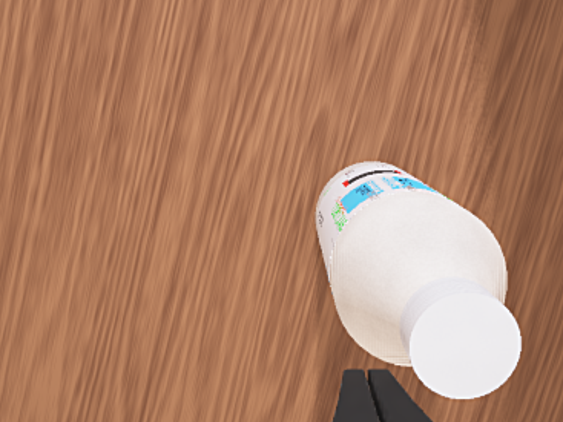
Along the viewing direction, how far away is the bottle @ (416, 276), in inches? 6.6 in from the camera.
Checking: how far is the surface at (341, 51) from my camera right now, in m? I'd estimate 0.291 m.
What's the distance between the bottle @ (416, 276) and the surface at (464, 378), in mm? Estimated: 31 mm.
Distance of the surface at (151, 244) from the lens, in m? 0.313 m or so.
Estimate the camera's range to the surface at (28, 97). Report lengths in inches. The camera is 11.7 in from the surface at (28, 97).
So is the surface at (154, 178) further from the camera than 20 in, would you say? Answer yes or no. No.
